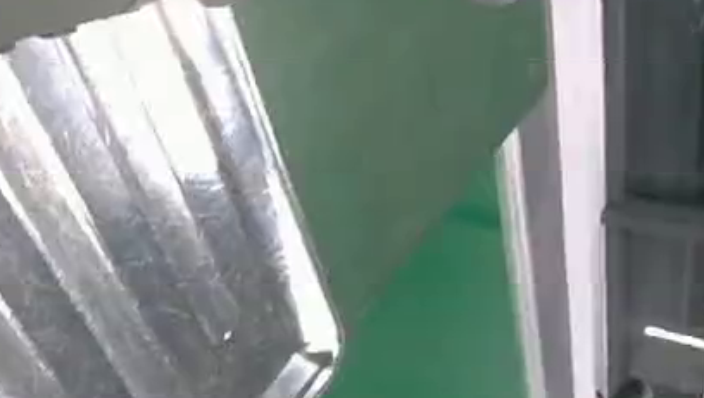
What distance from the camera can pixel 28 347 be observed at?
0.236 metres

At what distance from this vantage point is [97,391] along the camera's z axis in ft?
0.862

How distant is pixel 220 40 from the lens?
0.924 ft

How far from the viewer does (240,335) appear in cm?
32.4

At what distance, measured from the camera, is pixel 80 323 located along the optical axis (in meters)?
0.253

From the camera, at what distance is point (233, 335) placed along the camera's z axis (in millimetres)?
322

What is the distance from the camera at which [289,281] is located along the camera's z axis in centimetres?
34.1

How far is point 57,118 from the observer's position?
0.773 feet
